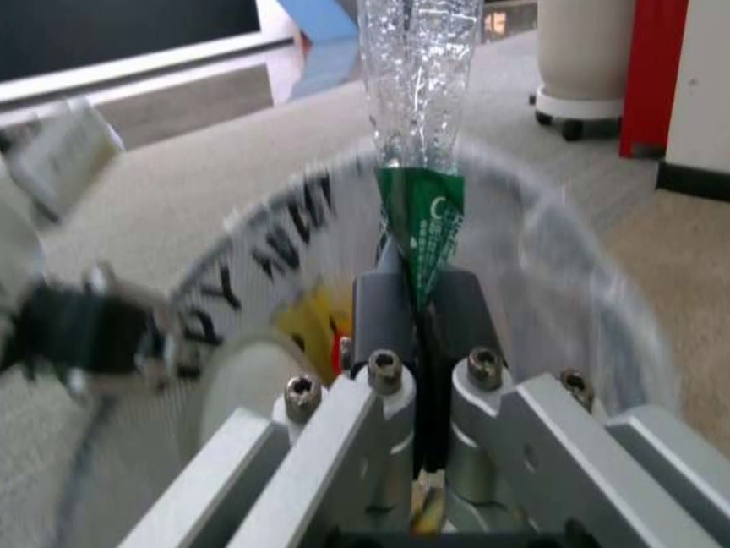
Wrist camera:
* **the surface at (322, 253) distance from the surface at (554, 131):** 57.4 in
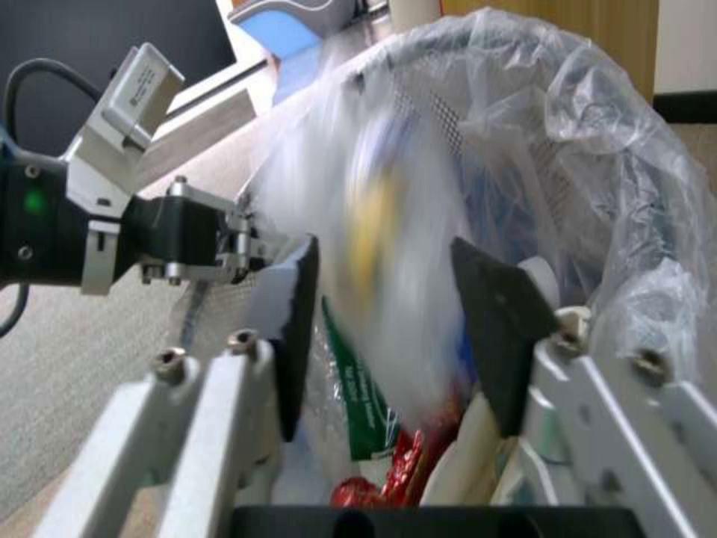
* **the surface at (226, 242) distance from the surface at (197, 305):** 1.4 in
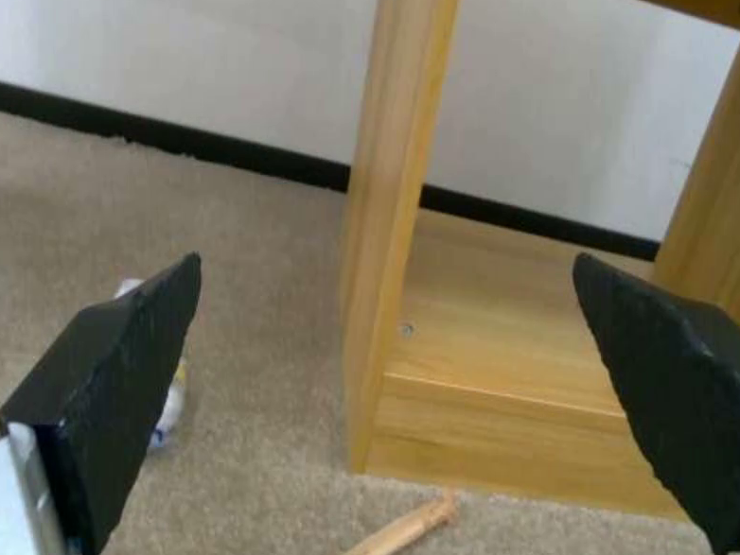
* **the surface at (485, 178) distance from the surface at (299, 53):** 18.3 in
